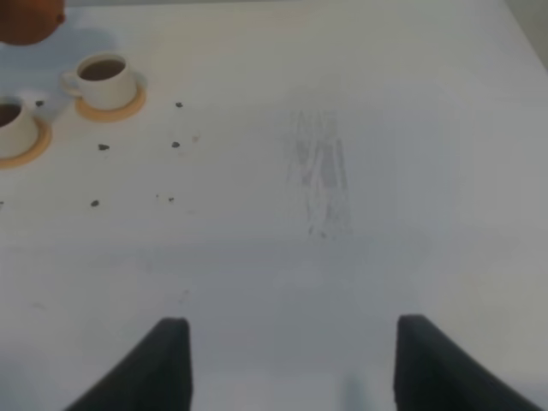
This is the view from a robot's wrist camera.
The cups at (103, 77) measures 2.5 inches across.
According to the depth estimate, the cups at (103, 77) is 21.4 inches from the camera.
